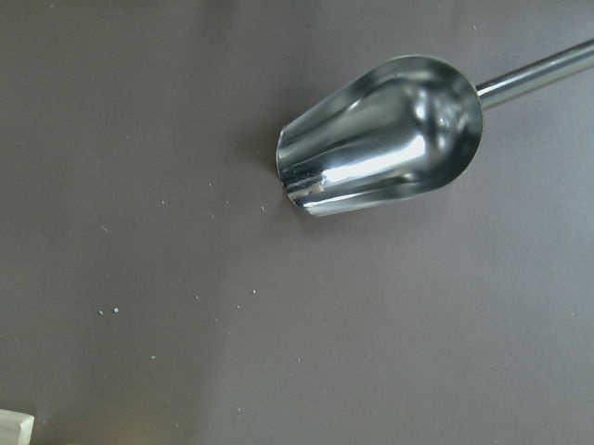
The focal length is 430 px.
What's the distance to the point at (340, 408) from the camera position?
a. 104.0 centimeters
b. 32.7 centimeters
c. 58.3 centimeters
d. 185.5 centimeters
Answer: b.
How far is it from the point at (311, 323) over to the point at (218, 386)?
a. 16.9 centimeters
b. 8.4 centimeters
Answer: b.
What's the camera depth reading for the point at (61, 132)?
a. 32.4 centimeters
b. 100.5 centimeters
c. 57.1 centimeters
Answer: a.
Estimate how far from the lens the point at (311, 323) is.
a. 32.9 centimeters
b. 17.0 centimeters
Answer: a.
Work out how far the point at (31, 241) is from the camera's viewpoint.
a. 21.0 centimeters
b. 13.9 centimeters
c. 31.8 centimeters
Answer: c.
